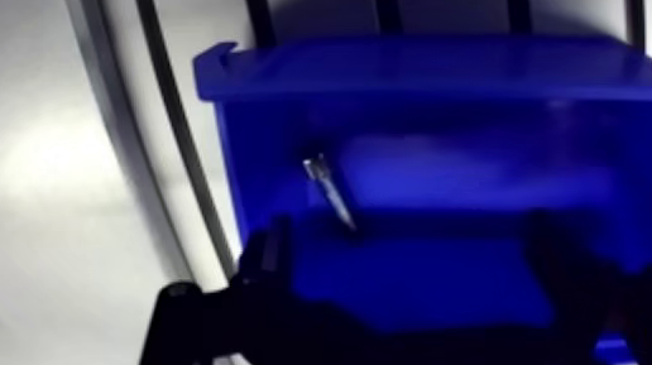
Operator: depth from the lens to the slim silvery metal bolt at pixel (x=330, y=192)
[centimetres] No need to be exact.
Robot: around 20 cm
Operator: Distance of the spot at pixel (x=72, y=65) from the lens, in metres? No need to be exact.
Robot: around 0.20 m
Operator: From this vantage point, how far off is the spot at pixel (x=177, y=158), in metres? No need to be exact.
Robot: around 0.22 m
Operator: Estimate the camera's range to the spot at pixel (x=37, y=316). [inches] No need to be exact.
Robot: around 11 in
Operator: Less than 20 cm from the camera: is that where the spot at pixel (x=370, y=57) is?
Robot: yes
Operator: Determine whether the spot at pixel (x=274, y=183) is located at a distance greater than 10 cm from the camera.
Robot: yes
